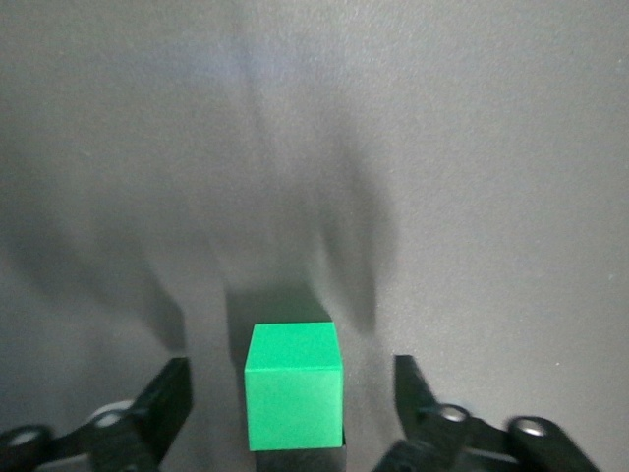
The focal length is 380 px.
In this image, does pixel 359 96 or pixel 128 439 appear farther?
pixel 359 96

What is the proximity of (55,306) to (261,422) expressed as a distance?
0.100m

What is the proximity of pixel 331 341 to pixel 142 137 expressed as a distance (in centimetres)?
10.8

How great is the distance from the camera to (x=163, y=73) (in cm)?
13.9

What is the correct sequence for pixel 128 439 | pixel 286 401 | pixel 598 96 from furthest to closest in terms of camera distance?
pixel 598 96 → pixel 286 401 → pixel 128 439

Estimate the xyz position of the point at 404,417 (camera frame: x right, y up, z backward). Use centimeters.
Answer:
(2.7, -5.5, -11.8)

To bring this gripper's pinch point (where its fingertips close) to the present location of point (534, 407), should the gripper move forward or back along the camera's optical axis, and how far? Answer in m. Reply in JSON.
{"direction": "forward", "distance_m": 0.028}

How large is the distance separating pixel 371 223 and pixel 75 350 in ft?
0.454

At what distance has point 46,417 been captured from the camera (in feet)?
0.555

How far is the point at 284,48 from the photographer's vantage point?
0.462 ft

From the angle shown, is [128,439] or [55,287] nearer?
[128,439]

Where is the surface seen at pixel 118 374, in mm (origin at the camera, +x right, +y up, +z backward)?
(-88, -59, -168)

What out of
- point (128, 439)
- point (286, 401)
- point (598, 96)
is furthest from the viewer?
point (598, 96)

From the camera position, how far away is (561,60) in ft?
0.492

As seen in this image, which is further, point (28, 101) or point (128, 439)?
point (28, 101)

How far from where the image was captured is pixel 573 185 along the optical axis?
0.164m

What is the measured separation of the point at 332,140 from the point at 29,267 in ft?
0.435

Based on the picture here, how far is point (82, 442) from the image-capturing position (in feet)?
0.343

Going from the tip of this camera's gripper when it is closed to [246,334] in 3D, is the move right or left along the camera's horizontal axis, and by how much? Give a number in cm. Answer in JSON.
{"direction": "left", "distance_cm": 2.1}

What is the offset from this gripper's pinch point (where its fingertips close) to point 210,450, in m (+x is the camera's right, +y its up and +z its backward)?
(-0.041, -0.039, -0.018)

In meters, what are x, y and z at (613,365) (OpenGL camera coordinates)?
(0.148, -0.063, -0.189)

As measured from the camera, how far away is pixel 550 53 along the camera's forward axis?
0.149 metres

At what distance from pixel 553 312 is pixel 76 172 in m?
0.216

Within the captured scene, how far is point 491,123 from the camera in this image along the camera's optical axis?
154mm

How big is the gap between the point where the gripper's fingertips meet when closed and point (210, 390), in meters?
0.040

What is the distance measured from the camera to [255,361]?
136mm

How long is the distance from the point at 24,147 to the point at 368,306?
0.492ft
